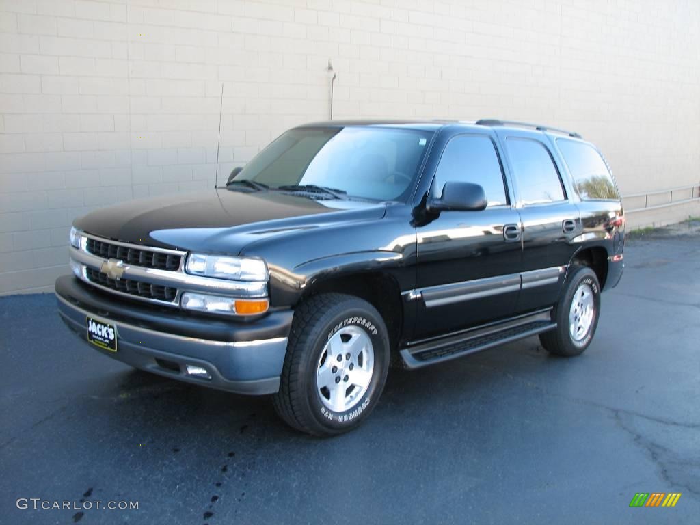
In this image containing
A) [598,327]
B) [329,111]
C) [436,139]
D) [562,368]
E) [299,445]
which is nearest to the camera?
[299,445]

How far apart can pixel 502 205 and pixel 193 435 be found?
2738 mm

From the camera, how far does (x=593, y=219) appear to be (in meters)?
6.50

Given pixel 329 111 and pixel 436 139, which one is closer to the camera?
pixel 436 139

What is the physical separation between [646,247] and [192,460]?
1196cm

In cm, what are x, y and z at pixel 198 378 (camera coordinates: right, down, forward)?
(-81, 62, 404)

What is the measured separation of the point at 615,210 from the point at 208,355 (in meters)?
4.45

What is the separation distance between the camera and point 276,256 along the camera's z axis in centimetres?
404

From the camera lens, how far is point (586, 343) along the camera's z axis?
6.70m

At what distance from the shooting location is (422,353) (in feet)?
16.6

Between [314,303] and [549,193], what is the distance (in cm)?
269

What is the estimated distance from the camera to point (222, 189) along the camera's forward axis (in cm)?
562

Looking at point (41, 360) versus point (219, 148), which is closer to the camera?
point (41, 360)

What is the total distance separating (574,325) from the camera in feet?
21.4

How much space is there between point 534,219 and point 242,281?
2.74m

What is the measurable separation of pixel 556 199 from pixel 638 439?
2.17 metres

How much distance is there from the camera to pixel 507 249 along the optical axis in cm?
550

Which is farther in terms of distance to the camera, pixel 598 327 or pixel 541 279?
pixel 598 327

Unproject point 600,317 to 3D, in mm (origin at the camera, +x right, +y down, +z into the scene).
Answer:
(2716, 597, 8219)

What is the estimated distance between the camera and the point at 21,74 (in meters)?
7.42

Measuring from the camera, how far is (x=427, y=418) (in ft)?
16.3

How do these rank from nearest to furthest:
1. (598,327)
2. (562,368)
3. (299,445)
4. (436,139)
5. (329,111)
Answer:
(299,445), (436,139), (562,368), (598,327), (329,111)

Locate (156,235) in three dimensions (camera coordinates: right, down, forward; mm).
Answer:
(-1069, -149, 4184)
